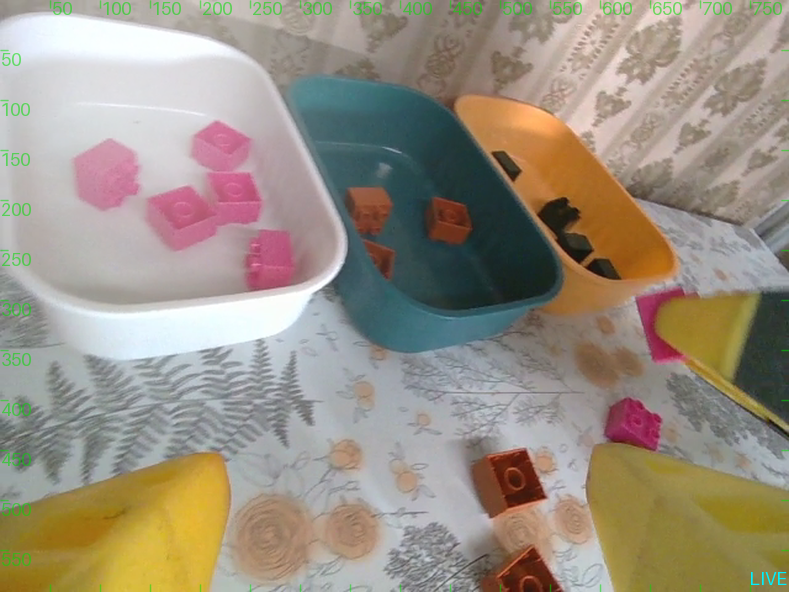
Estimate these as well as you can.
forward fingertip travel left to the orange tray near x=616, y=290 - 28.3 cm
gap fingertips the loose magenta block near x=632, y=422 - 30.7 cm
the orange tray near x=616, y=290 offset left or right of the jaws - 17.4 cm right
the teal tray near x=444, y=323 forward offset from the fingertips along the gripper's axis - 18.0 cm
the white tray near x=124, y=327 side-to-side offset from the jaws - 12.7 cm left
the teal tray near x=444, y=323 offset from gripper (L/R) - 2.4 cm right
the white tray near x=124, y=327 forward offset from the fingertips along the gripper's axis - 11.9 cm
